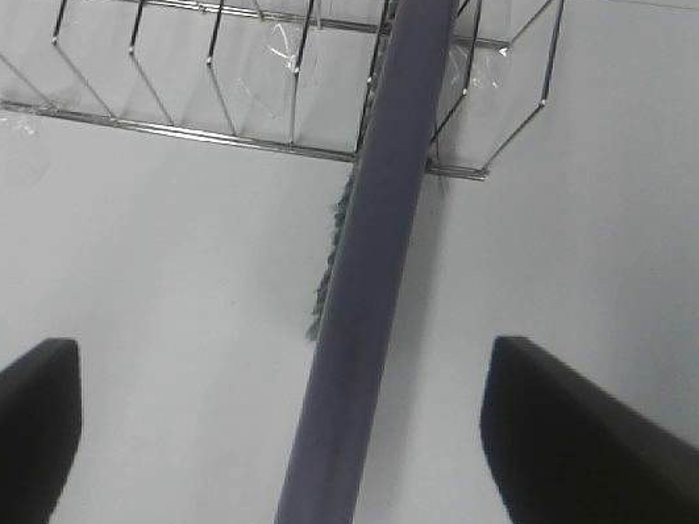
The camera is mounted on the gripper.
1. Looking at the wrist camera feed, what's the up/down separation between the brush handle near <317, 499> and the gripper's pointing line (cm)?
Down: 11.4 cm.
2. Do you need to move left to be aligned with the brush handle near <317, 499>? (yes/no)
No.
